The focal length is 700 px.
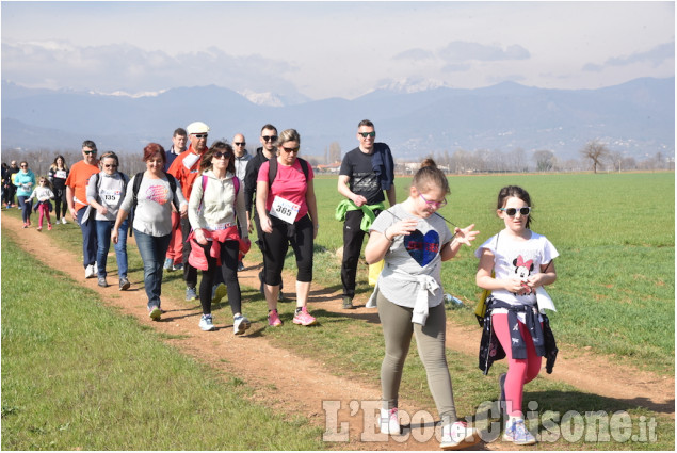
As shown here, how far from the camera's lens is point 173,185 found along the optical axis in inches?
384

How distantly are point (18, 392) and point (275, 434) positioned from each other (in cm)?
266

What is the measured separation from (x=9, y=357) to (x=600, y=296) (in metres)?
10.2

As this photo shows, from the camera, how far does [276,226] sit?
8711 millimetres

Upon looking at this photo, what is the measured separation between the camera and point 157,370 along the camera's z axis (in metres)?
6.89

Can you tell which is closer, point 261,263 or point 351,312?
point 351,312

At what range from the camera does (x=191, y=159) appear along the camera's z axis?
11000 millimetres

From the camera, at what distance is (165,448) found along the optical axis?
5078 mm

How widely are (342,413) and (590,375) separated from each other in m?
3.16

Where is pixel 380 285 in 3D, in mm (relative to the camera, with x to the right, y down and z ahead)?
(315, 444, 5320)

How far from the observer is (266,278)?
883 centimetres

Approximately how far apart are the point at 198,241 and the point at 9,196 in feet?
88.9

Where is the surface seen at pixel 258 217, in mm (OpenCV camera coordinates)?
(-1015, -108, 8930)

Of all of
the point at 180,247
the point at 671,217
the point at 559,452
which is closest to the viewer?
the point at 559,452

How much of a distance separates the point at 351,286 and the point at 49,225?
14.8m

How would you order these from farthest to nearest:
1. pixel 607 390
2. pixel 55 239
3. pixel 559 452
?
pixel 55 239
pixel 607 390
pixel 559 452

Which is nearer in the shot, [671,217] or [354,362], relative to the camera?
[354,362]

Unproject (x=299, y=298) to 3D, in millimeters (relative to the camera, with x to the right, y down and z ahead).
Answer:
(-508, 933, 9047)

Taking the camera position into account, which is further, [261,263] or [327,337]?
[261,263]

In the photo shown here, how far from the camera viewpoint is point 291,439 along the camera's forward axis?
5.17 metres

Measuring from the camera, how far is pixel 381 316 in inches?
207

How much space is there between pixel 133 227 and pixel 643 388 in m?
6.56

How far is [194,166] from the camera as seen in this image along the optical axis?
10969mm
